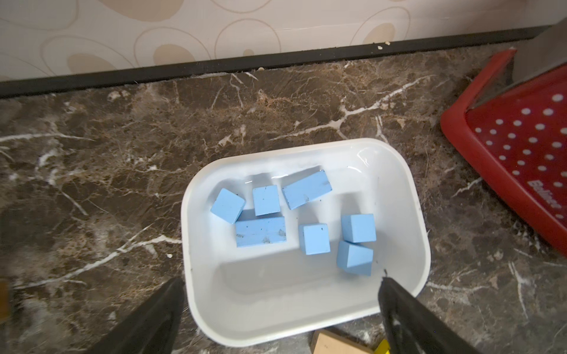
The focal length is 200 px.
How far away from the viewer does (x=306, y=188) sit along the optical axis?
253 mm

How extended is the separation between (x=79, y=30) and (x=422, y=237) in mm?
452

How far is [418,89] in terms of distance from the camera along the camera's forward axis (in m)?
0.315

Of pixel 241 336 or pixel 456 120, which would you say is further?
pixel 456 120

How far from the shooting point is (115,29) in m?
0.245

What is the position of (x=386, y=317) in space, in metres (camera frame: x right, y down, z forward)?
(0.048, 0.060, 0.090)

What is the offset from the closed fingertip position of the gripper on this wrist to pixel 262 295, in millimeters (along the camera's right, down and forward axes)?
(-22, 83, 141)

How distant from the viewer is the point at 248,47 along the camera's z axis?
0.306m

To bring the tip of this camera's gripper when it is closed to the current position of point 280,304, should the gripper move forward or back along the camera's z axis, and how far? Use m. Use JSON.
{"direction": "forward", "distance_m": 0.126}

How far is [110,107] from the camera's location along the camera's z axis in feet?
0.862

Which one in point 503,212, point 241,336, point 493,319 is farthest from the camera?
point 503,212

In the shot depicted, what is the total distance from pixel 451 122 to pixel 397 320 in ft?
0.990

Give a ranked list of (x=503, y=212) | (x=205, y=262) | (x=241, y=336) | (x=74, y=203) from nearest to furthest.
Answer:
(x=241, y=336)
(x=205, y=262)
(x=74, y=203)
(x=503, y=212)

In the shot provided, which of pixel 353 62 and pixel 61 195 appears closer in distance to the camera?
pixel 61 195

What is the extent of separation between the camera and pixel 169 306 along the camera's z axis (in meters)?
0.083

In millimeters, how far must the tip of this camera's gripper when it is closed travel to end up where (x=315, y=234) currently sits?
141

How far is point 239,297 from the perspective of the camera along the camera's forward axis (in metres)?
0.233

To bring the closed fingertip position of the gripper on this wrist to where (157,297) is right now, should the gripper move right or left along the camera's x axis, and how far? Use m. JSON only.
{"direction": "left", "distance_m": 0.049}

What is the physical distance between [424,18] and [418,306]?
1.376 ft

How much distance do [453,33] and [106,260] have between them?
2.079 ft

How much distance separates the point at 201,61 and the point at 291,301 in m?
0.339

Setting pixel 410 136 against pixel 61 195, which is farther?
pixel 410 136

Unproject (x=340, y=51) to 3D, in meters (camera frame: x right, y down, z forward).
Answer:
(0.099, -0.194, 0.330)

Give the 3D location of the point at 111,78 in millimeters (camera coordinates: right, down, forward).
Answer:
(-241, -130, 281)

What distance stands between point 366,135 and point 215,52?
256 mm

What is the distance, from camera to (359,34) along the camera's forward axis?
1.064 feet

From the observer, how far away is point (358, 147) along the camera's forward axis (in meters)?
0.228
